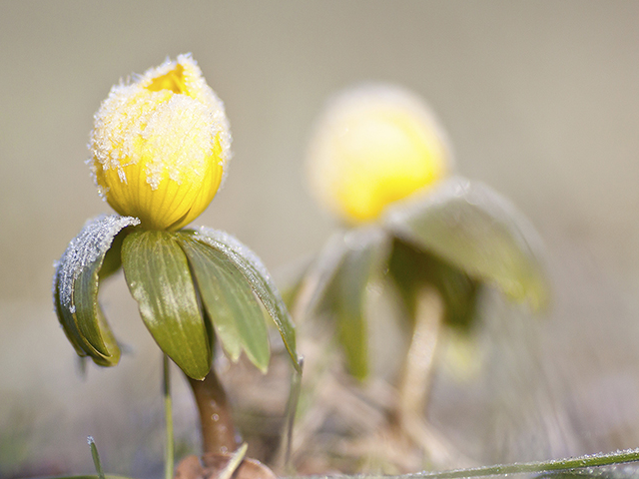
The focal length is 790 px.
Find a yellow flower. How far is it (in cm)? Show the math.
Position in the image: (161, 146)
Opposite edges: (147, 228), (179, 56)
Size in pixels = sqrt((179 - 147)^2 + (228 - 56)^2) = 175 px
Actual size ≈ 2.2 cm
Depth = focal length * actual size / size in pixels = 790 * 2.2 / 175 = 9.9 cm
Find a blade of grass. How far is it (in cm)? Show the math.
Position in the image: (290, 419)
Opposite edges: (284, 470), (299, 357)
Size in pixels = sqrt((299 - 284)^2 + (470 - 357)^2) = 114 px
Actual size ≈ 1.6 cm
Depth = focal length * actual size / size in pixels = 790 * 1.6 / 114 = 11.1 cm
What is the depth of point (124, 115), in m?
0.098
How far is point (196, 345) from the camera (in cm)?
9.3
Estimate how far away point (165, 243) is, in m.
0.098
